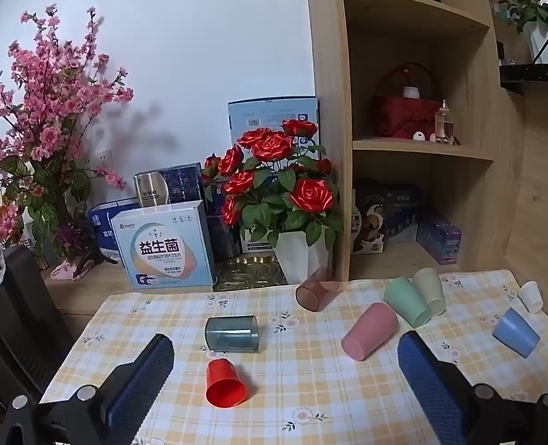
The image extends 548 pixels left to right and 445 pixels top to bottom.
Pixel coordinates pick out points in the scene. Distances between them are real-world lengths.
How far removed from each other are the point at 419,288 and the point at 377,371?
0.238m

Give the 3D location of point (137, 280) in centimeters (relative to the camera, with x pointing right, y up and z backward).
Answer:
(-42.1, -16.7, -76.6)

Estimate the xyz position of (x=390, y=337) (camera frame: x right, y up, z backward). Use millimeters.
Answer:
(233, -226, -485)

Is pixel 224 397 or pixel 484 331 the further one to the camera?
pixel 484 331

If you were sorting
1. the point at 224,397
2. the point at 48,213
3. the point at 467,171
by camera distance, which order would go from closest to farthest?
the point at 224,397 → the point at 467,171 → the point at 48,213

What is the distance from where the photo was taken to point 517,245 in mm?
582

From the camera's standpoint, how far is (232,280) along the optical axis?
791 millimetres

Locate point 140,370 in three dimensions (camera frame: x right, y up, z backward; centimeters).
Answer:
(-4.6, -4.9, -7.6)

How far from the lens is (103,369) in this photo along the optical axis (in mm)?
434

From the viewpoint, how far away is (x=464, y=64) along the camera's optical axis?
1.881 feet

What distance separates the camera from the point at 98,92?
65.8 centimetres

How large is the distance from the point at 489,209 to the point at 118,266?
1246 millimetres

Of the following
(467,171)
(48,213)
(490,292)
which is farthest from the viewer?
(48,213)

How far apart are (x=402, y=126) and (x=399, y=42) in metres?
0.351

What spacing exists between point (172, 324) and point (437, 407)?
2.018 feet

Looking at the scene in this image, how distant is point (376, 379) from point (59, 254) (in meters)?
1.117

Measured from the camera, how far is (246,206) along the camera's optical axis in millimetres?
560

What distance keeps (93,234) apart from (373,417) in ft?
3.558

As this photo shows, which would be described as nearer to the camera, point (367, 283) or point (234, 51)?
point (367, 283)

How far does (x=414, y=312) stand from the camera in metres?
0.489

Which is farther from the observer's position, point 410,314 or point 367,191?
point 367,191

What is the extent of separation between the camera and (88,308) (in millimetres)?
697

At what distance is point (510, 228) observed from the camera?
1.981 ft
